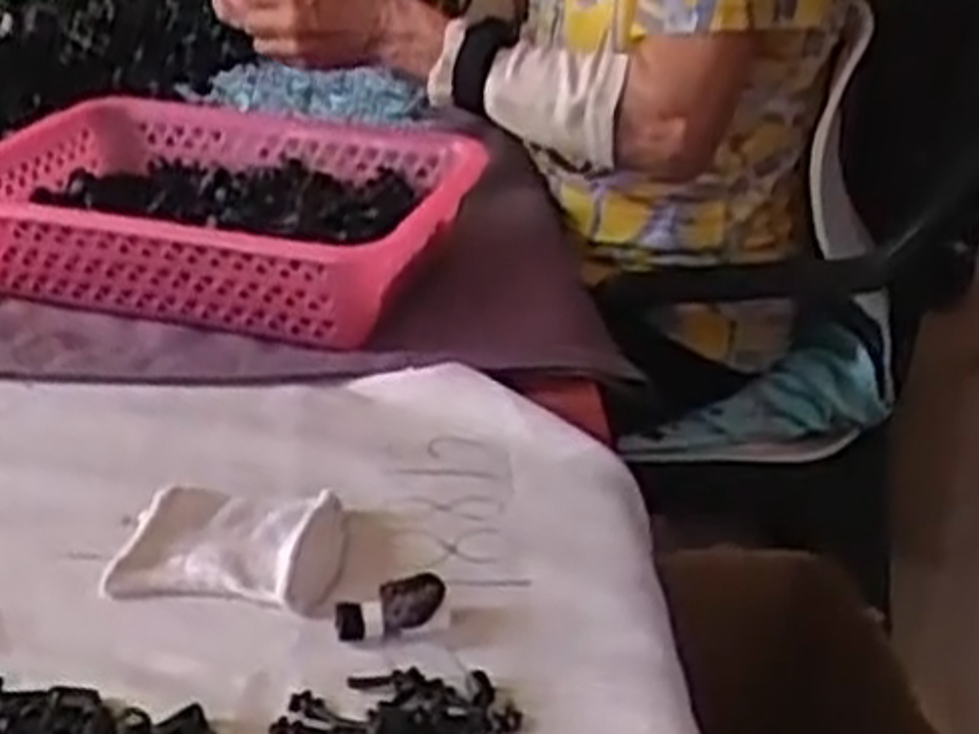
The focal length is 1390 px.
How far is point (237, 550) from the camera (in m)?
0.58
